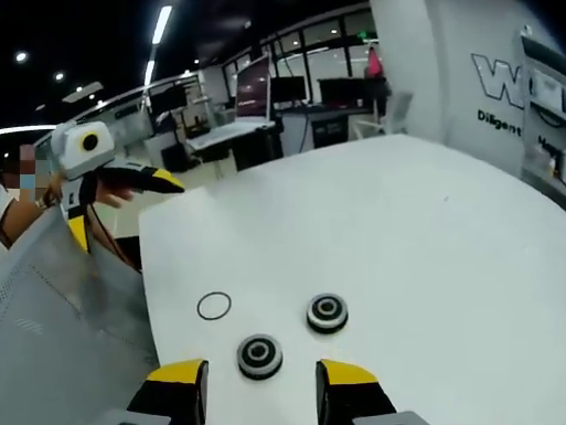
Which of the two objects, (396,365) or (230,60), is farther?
(230,60)

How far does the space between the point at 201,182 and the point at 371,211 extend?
9.163 ft

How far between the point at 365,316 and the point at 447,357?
0.352ft

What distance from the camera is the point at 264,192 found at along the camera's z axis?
521 millimetres

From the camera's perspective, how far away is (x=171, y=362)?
0.615 ft

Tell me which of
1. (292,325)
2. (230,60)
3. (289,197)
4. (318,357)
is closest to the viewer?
(318,357)

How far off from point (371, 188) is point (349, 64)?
11.524ft

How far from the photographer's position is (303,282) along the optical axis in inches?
10.98

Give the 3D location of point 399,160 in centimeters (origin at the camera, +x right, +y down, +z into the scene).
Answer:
(36.4, -17.1, 65.3)

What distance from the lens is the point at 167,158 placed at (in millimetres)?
3426

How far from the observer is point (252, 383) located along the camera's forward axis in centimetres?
16.9

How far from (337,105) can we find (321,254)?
2.518 meters

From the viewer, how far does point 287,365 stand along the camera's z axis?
0.184 metres

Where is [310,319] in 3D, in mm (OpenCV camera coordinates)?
(29, 104, 212)

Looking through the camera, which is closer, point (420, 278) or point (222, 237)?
point (420, 278)

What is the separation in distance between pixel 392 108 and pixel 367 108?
497 mm

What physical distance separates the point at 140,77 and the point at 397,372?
5.764 m

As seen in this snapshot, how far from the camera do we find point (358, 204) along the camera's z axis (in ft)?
1.419

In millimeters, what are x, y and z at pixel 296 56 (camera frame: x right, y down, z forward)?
(323, -3058, 3820)

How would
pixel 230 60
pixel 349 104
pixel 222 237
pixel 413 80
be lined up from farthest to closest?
pixel 230 60
pixel 349 104
pixel 413 80
pixel 222 237

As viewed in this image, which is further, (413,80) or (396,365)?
(413,80)

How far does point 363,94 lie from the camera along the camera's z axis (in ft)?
7.344

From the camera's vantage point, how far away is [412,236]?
33.4cm
